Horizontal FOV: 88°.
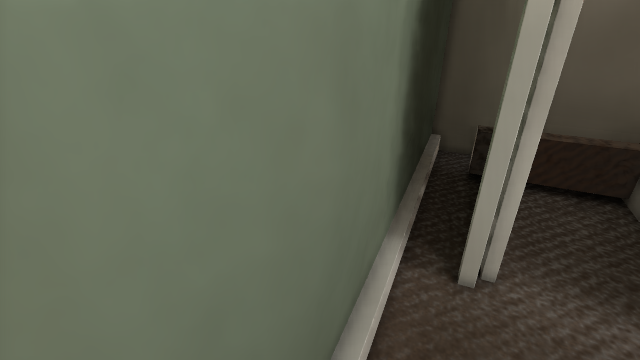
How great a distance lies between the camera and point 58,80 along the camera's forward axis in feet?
0.342

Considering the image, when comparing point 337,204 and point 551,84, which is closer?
point 337,204

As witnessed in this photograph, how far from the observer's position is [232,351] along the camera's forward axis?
233 mm

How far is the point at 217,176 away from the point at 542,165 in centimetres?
122.1

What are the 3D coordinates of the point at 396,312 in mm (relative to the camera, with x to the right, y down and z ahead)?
(155, 269, 673)

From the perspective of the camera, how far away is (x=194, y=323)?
18.9 centimetres

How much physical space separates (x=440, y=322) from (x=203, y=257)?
604 millimetres

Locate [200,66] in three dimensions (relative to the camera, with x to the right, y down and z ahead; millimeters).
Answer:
(-57, -54, 157)

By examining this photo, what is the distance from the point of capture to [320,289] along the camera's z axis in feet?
1.294

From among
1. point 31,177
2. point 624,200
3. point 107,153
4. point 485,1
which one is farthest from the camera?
point 485,1

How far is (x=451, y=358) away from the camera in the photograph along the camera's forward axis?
583mm

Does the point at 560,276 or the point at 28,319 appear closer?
the point at 28,319

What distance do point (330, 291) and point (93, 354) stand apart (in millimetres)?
329

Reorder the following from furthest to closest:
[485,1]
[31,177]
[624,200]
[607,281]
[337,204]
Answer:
[485,1] > [624,200] > [607,281] > [337,204] > [31,177]

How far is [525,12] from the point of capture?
50.0 centimetres

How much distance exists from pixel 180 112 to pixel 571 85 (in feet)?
4.752

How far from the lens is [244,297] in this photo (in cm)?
23.5

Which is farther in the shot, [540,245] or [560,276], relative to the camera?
[540,245]

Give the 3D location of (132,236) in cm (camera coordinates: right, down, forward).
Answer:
(-7.9, 2.4, 14.0)

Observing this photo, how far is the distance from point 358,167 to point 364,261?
0.231 metres

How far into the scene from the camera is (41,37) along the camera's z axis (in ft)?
0.322

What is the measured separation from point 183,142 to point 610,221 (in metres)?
1.232

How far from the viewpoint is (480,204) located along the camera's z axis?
2.125ft
